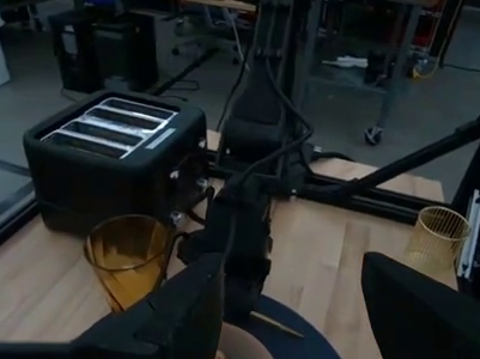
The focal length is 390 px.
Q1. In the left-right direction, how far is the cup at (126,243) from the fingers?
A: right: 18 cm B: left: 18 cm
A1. B: left: 18 cm

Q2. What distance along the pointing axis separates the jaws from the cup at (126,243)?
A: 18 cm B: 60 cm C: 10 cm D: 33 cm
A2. D: 33 cm

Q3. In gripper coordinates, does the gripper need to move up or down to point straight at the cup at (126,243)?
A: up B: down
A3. B: down

